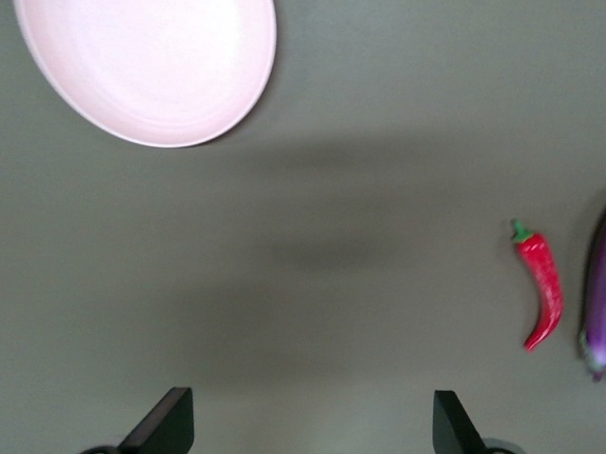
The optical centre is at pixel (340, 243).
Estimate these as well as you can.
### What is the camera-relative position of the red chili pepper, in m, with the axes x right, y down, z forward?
(0.199, 0.001, 0.422)

